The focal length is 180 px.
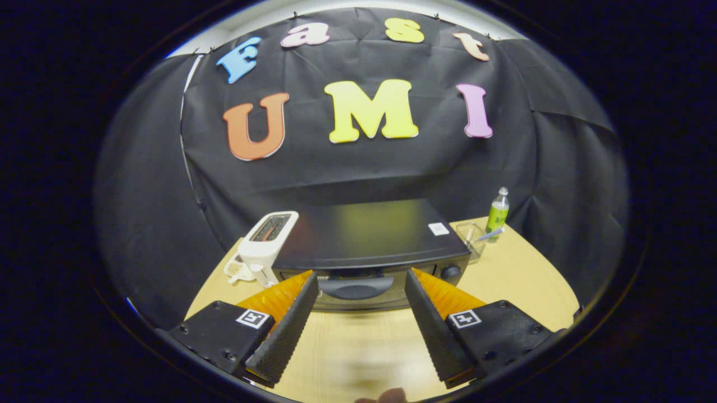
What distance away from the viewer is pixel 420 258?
9.59 inches

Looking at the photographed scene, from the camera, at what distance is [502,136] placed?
24.16 inches

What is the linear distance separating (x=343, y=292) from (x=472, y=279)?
13.41 inches

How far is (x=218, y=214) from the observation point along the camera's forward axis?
671mm

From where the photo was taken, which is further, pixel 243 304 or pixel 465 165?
pixel 465 165

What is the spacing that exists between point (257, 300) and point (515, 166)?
1055 mm

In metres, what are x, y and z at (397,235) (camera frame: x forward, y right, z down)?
(0.303, 0.057, 0.052)

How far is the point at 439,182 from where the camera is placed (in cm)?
69.6

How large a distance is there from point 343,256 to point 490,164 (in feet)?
2.620

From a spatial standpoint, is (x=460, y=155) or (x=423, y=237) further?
(x=460, y=155)

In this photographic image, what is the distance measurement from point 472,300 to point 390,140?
65.8 centimetres

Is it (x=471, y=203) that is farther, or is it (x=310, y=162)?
(x=471, y=203)

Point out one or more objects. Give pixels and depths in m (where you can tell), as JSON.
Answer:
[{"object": "round knob", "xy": [450, 272], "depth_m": 0.240}, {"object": "clear glass container", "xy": [470, 237]}, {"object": "green bottle", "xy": [497, 212], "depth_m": 0.436}, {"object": "curved door handle", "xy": [355, 286], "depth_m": 0.212}, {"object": "white pop-up toaster", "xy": [268, 241], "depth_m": 0.350}, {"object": "wooden table", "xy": [520, 280]}]

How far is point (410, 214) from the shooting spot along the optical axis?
373mm

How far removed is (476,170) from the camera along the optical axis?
682 mm

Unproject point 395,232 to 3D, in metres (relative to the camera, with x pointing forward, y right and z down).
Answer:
(0.313, 0.056, 0.047)

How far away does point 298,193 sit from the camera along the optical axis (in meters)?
0.673

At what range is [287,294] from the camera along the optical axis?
10.3cm
